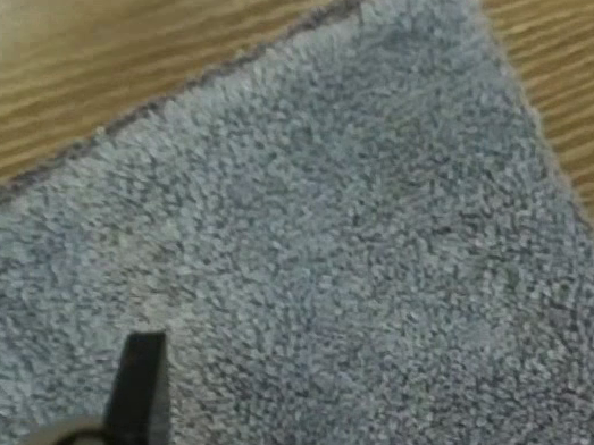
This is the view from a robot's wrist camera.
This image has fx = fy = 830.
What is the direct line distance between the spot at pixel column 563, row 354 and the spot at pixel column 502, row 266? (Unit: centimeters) That's roughly 3.1 centimeters.
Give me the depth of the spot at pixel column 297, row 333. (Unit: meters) Estimated at 0.225 meters.
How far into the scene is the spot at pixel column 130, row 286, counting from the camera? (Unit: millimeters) I'd say 217 millimeters.
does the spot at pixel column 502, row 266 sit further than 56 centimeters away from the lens no
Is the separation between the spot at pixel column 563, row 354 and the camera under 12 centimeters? no
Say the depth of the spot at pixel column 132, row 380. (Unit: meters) Close to 0.133 meters.
